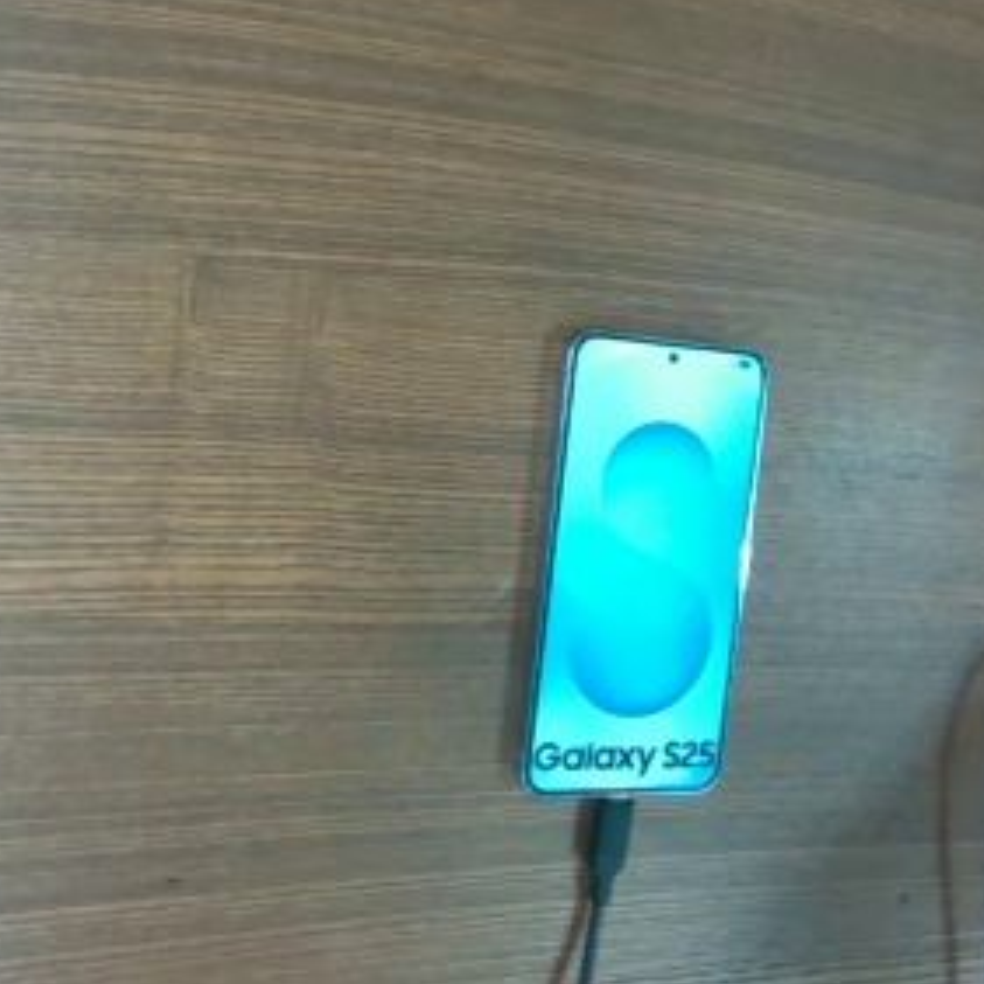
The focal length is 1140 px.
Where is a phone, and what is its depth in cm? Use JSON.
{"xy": [663, 414], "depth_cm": 36.4}
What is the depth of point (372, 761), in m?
0.343
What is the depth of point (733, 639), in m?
0.376
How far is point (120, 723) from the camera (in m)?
0.317
